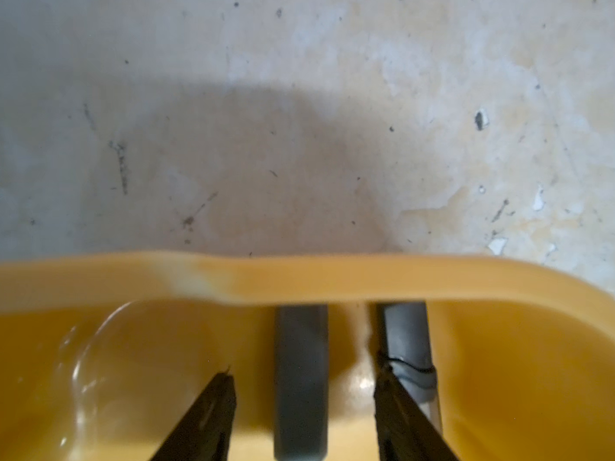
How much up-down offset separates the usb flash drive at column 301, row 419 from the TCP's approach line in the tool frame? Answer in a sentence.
The up/down offset of the usb flash drive at column 301, row 419 from the tool axis, in the gripper's frame, is 13 mm down.
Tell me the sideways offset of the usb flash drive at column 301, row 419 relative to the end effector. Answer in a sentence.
Taken left-right from the claw, the usb flash drive at column 301, row 419 is located 3 mm to the left.
